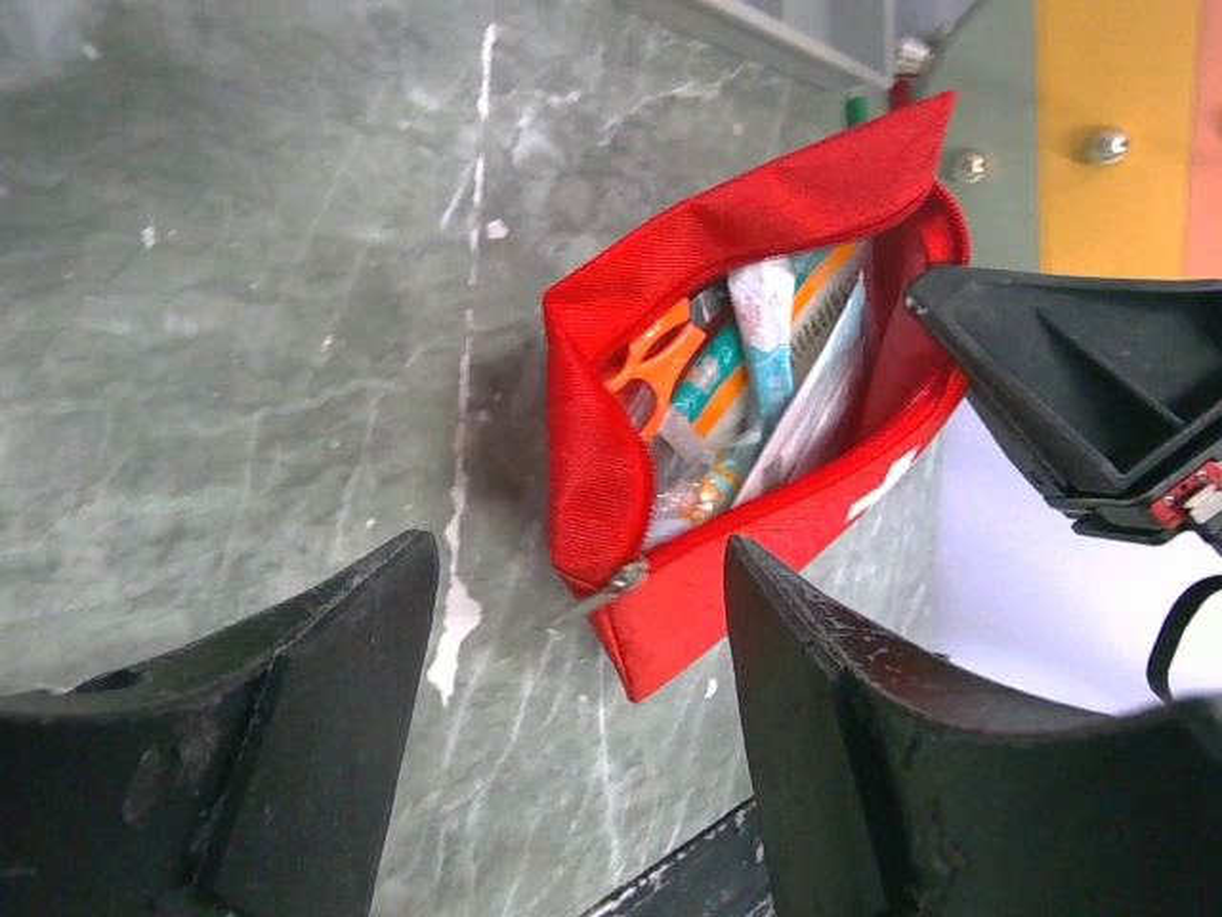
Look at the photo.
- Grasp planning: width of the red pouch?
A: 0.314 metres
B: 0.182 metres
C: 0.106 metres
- C
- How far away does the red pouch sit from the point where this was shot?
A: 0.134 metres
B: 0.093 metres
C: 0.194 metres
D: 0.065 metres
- C
